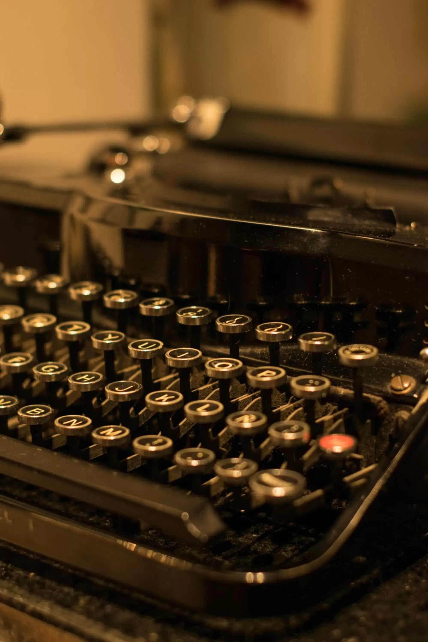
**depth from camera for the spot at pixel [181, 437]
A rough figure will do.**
Roughly 0.42 meters

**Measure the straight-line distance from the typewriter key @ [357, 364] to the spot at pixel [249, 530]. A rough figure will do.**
Roughly 0.07 meters

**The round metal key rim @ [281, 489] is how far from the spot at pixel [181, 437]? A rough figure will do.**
Roughly 0.08 meters

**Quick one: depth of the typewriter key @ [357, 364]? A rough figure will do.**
Roughly 0.38 meters

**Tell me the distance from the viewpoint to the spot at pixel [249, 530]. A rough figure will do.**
Roughly 0.40 meters

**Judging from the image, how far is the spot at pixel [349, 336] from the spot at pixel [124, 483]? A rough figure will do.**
Roughly 0.10 meters

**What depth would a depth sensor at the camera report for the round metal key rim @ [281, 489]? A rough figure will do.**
Roughly 0.35 meters

